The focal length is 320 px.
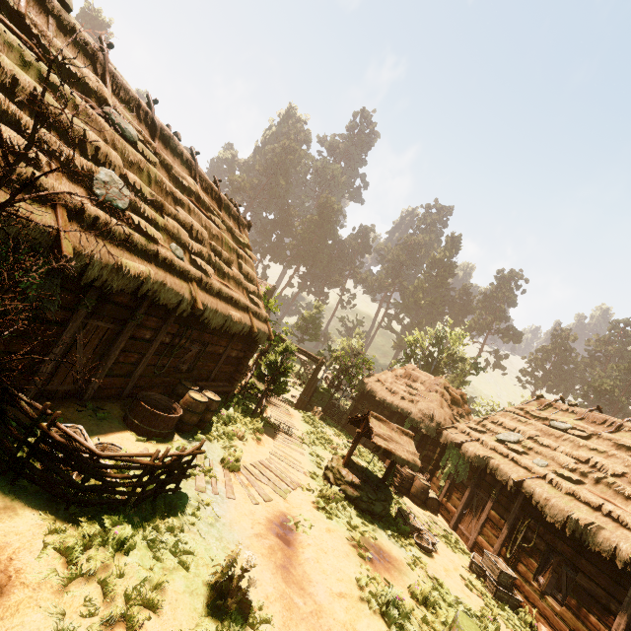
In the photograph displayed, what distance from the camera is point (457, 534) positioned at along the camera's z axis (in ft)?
45.1

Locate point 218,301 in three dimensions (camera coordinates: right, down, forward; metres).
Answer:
(-3.30, -0.49, 10.73)

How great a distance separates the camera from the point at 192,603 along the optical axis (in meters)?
4.58

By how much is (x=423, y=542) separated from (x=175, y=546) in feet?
29.3

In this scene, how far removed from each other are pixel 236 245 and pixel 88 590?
38.8 ft

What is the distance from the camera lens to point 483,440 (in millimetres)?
15750

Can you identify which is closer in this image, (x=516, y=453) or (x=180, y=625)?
(x=180, y=625)

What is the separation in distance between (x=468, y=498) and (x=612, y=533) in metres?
6.06

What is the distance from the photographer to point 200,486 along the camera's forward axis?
7.21m

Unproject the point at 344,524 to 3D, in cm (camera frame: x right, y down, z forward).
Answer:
(82, 585, 884)

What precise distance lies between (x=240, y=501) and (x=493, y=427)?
14.1 metres

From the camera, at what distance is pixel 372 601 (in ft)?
20.5

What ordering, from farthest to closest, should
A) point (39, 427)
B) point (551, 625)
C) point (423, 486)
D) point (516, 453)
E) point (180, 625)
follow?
point (423, 486)
point (516, 453)
point (551, 625)
point (39, 427)
point (180, 625)

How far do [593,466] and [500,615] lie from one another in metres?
6.33

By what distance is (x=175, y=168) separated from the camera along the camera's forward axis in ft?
33.6

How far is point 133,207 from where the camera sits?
7.64 m

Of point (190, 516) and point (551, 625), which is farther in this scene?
point (551, 625)

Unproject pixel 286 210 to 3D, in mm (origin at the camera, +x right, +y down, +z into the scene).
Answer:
(-5750, -20759, 62375)

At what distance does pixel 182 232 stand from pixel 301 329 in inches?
1359

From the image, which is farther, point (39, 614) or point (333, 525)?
point (333, 525)

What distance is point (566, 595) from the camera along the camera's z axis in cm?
921

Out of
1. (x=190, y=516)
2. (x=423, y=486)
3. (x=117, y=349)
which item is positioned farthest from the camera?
(x=423, y=486)

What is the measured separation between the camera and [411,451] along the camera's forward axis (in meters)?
11.2
